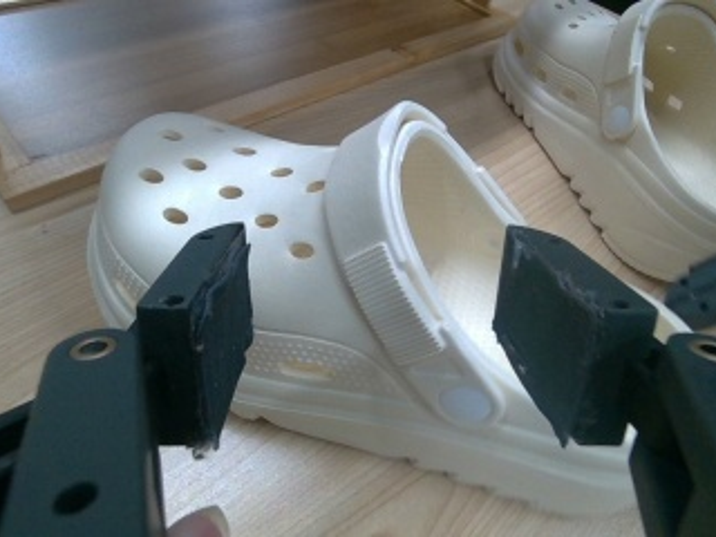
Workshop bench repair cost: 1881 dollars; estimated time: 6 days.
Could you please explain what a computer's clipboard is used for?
A clipboard temporarily holds copied or cut data so that it can be pasted elsewhere.
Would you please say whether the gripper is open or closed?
It is open
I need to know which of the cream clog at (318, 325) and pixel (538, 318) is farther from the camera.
the cream clog at (318, 325)
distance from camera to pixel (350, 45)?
15.6 inches
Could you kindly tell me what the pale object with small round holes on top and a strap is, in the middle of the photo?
It is a cream-coloured clog with a thick sole.
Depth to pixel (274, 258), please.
6.5 inches
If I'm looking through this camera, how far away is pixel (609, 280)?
3.4 inches
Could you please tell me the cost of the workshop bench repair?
The workshop bench repair costs 1881 dollars.
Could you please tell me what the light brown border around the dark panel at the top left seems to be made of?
Wood, it seems
